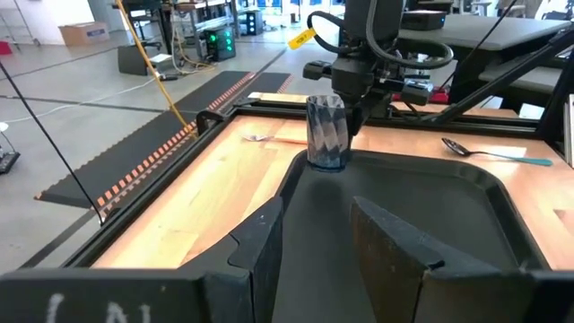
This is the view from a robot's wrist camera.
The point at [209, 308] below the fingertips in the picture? Yes.
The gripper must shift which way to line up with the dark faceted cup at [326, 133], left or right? Hmm, right.
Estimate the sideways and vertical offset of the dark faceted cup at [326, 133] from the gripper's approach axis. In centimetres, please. Move the gripper 4.6 centimetres right and 5.5 centimetres down.
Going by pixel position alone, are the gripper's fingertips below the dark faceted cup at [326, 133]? Yes.
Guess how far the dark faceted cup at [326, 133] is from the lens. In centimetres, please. About 45.8 centimetres from the camera.
